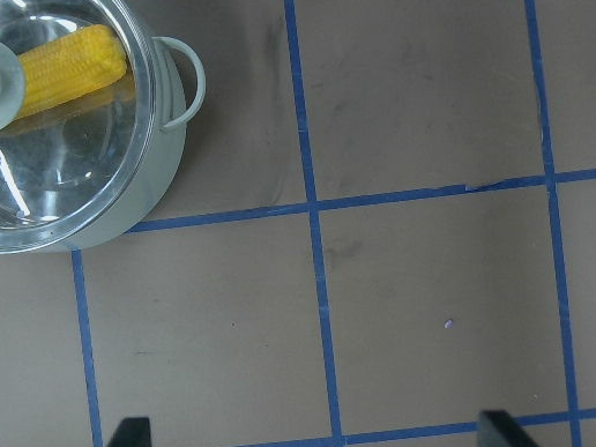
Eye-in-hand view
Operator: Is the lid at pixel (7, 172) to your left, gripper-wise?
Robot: Yes.
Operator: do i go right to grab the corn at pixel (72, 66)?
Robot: No.
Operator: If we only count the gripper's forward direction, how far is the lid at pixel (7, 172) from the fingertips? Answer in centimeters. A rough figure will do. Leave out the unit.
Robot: 33
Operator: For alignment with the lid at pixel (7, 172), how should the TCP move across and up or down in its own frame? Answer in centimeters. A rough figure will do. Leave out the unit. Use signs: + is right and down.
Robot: -25, -8
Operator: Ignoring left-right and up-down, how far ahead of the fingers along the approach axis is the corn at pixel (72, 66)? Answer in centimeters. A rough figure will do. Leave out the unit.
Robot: 30
